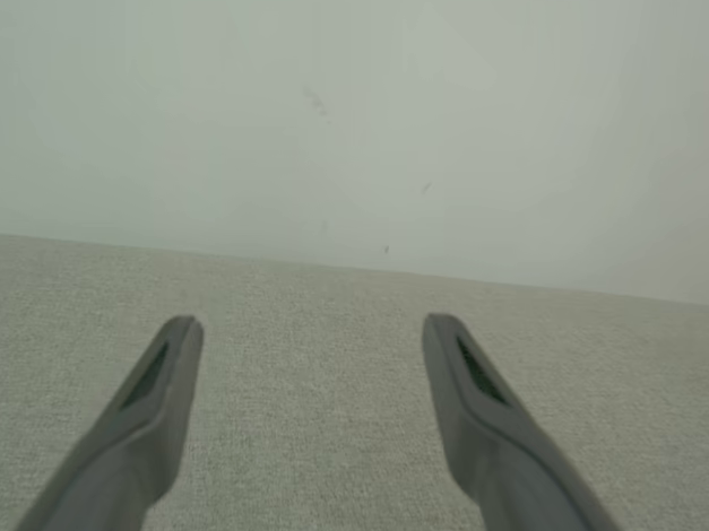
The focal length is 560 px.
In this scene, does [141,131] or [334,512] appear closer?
[334,512]

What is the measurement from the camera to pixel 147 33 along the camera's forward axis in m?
0.518

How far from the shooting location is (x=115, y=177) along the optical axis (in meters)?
0.584

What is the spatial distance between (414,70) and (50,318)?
0.436m

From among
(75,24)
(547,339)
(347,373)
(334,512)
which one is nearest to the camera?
(334,512)

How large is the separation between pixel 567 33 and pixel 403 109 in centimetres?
18.1

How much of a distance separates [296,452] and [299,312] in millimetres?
108

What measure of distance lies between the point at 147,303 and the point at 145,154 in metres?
0.318

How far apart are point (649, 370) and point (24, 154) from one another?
0.597m

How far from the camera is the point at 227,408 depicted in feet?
0.821

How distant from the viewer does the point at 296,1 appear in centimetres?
52.8

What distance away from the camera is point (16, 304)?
0.952 feet

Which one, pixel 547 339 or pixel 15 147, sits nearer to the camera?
pixel 547 339

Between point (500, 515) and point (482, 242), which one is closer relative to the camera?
point (500, 515)

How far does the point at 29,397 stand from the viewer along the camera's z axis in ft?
0.771

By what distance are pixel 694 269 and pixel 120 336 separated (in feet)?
2.407

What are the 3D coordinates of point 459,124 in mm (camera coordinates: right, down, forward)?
(112, -153, 613)

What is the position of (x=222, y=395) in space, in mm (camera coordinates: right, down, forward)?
(-63, 62, 257)

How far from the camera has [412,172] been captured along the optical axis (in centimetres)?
63.3

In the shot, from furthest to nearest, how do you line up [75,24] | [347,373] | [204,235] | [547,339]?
[204,235]
[75,24]
[547,339]
[347,373]

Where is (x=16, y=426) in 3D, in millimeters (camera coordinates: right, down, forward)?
(-142, 68, 220)

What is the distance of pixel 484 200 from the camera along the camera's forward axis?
0.662 meters

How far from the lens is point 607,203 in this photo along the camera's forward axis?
0.690 m
